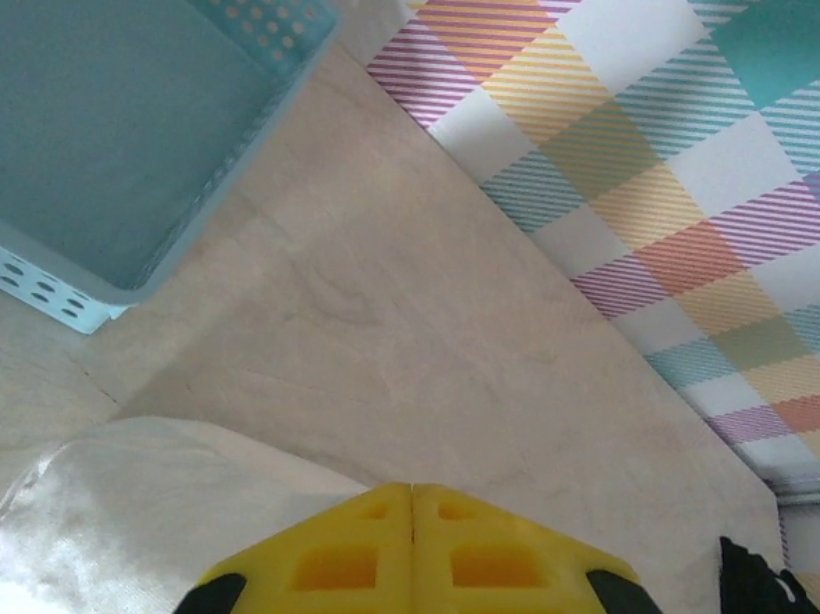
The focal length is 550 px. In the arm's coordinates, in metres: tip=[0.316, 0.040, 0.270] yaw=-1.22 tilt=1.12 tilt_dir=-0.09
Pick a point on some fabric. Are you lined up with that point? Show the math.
Fabric: at (116, 521)
Where the gripper would land, going straight down: (89, 567)
Offset right in the picture: about 0.006 m
Offset up in the picture: about 0.019 m
Picture right, in the arm's axes = (cos(yaw), sin(yaw)) = (cos(-1.22), sin(-1.22)) = (0.344, -0.939)
Picture up, in the arm's axes = (-sin(yaw), cos(yaw)) = (0.939, 0.344)
Move = offset right * picture right + offset up * picture up = 0.006 * (0.344, -0.939) + 0.019 * (0.939, 0.344) = (0.020, 0.001) m
New position = tip + move = (0.316, 0.040) + (0.020, 0.001) = (0.336, 0.041) m
Length of the move = sqrt(0.020^2 + 0.001^2) = 0.02002 m
Lined up (within 0.02 m)? 0.02002 >= 0.02, so no
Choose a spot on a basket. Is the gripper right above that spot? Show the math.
Basket: at (131, 90)
Where the gripper would land, going straight down: (89, 567)
Offset right in the picture: about -0.041 m (measured parallel to the ground, though from here the point appears right of the landing spot)
Offset up in the picture: about 0.284 m
Picture right, in the arm's axes = (cos(yaw), sin(yaw)) = (cos(-1.22), sin(-1.22)) = (0.344, -0.939)
Picture up, in the arm's axes = (-sin(yaw), cos(yaw)) = (0.939, 0.344)
Move = offset right * picture right + offset up * picture up = -0.041 * (0.344, -0.939) + 0.284 * (0.939, 0.344) = (0.253, 0.136) m
New position = tip + move = (0.316, 0.040) + (0.253, 0.136) = (0.569, 0.176) m
Length of the move = sqrt(0.253^2 + 0.136^2) = 0.287 m
Lined up (within 0.02 m)? 0.287 >= 0.02, so no
